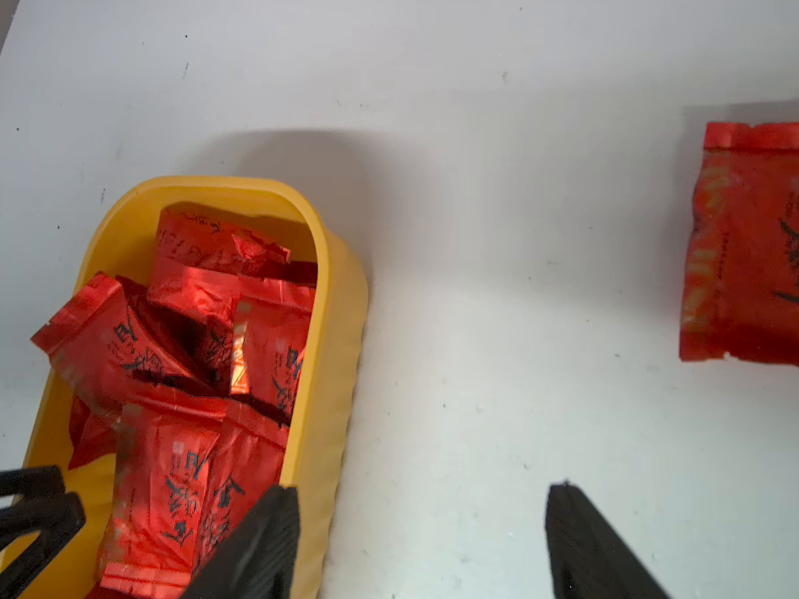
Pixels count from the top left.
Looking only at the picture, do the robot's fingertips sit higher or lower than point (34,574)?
Higher.
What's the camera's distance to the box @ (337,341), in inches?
8.3 inches.
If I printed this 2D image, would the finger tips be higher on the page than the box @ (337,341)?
No.
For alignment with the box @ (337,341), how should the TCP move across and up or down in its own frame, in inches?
Left by 1.5 inches, then down by 1.6 inches.
